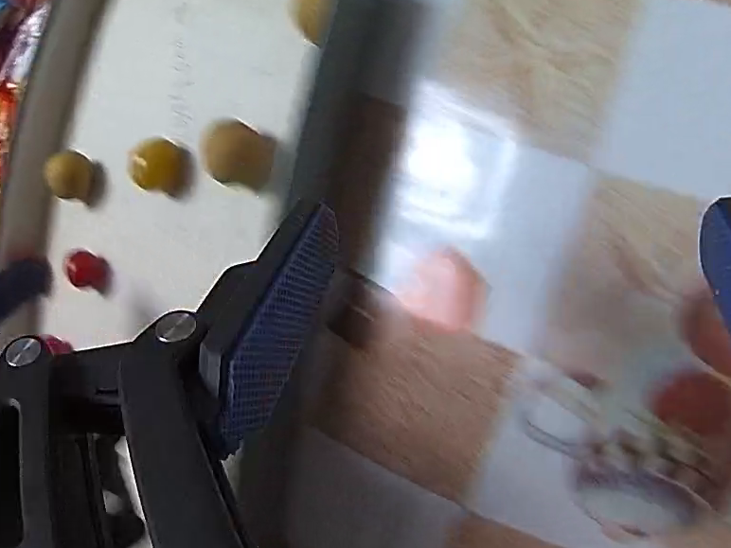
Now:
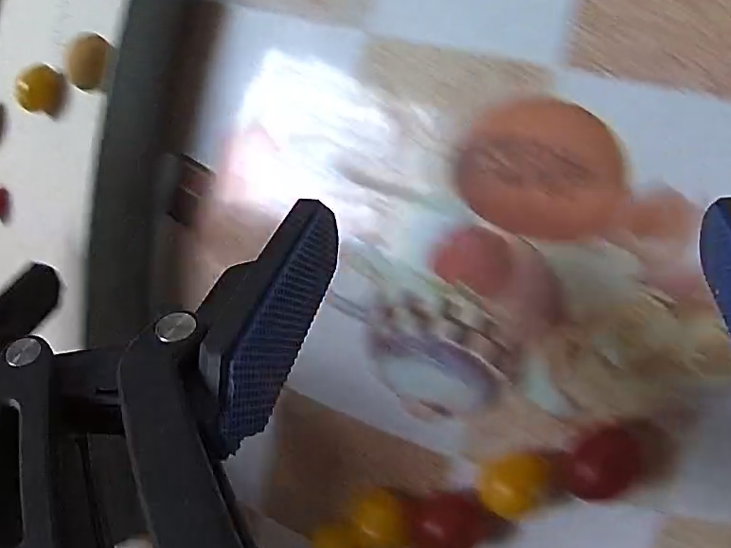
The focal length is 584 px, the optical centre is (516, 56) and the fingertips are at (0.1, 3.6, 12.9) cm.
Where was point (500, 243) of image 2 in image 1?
[721, 388]
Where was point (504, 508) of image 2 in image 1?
out of view
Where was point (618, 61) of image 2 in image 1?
out of view
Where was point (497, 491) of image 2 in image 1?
out of view
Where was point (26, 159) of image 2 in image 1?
[135, 235]
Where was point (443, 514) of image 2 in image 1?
out of view
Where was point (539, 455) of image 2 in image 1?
out of view
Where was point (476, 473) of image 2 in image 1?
out of view
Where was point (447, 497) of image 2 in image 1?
out of view
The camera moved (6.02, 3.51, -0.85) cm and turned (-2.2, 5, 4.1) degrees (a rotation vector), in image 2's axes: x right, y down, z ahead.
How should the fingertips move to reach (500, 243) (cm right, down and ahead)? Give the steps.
In image 1: (721, 388)
Lens distortion: too large to triangulate
Depth ~ 16.4 cm
Right of the camera ~ -0.5 cm
Down from the camera ~ 5.5 cm
From the fingertips = (right, down, depth) - fingertips = (-0.5, 5.5, 16.4) - (0.1, 3.6, 12.9) = (-0.6, 1.9, 3.5) cm
If I closed now, would that point be between the fingertips? no
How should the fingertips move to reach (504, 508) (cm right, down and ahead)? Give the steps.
In image 1: out of view, so can't triangulate
Depth ~ 12.6 cm
Right of the camera ~ -0.4 cm
Down from the camera ~ 12.6 cm
From the fingertips = (right, down, depth) - fingertips = (-0.4, 12.6, 12.6) - (0.1, 3.6, 12.9) = (-0.5, 9.0, -0.3) cm
If I closed now, would that point be between the fingertips? no
